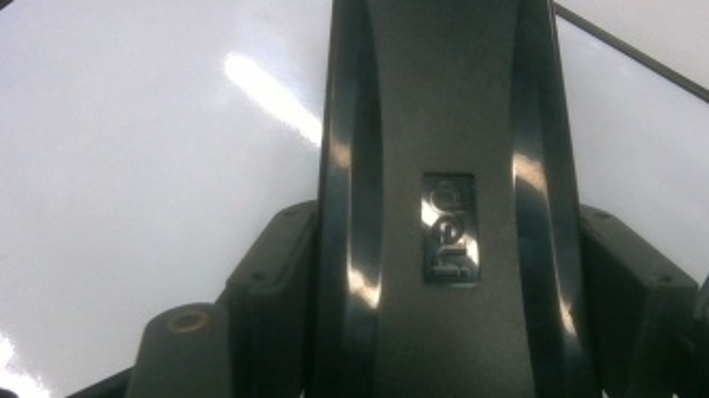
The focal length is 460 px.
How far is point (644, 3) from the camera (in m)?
0.149
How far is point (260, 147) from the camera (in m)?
0.125
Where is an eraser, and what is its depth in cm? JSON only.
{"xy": [443, 162], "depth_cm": 7.9}
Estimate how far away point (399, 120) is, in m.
0.081
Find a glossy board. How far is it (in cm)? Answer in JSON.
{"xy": [141, 141], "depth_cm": 12.6}
